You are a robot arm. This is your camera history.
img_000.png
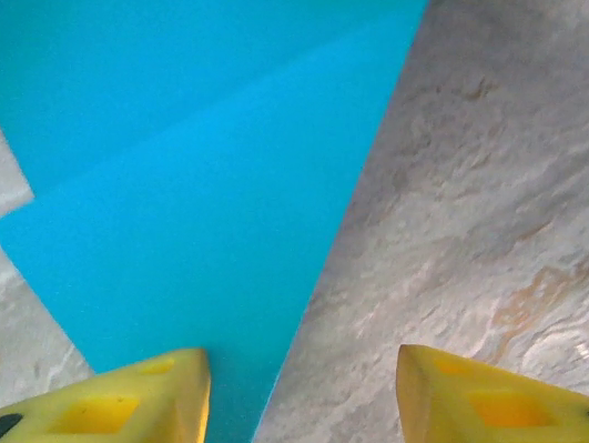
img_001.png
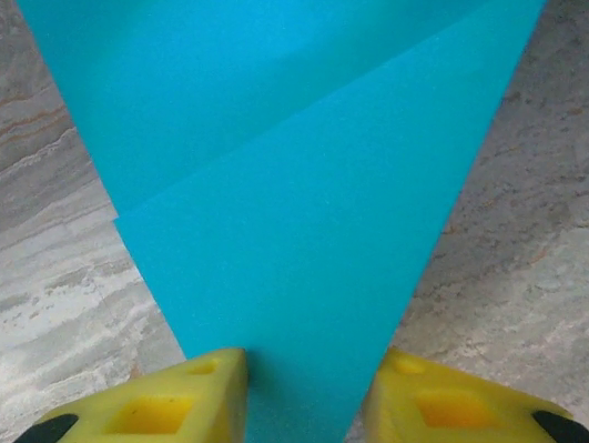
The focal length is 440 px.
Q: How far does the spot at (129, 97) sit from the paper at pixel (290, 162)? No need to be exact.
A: 0.05 metres
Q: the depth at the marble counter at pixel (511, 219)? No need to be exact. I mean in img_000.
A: 0.13 metres
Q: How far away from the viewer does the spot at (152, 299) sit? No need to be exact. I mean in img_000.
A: 0.09 metres
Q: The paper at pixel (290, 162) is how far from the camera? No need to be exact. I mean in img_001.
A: 0.09 metres
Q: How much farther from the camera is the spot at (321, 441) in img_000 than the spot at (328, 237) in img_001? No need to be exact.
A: 0.04 metres
